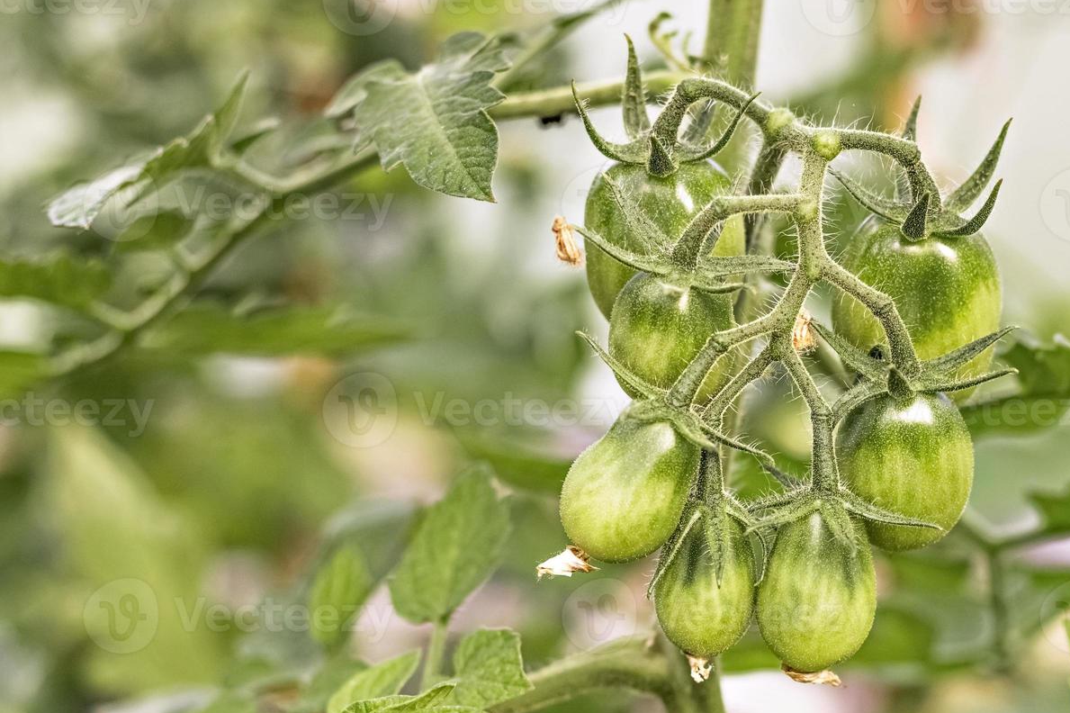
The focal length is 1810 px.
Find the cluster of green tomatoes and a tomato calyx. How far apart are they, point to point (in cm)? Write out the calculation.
Cluster of green tomatoes: at (861, 438), depth ≈ 34.1 cm
Tomato calyx: at (897, 380), depth ≈ 33.9 cm
Difference in the image plane ≈ 1.3 cm
Depth difference = 34.1 - 33.9 = 0.2 cm
Straight-line distance = sqrt(difference in the image plane^2 + depth difference^2) = sqrt(1.3^2 + 0.2^2) = 1.3 cm
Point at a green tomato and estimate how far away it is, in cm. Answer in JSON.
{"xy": [922, 291], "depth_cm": 35.0}
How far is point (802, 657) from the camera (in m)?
0.333
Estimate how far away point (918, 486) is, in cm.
33.7
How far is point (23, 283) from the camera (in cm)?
45.7
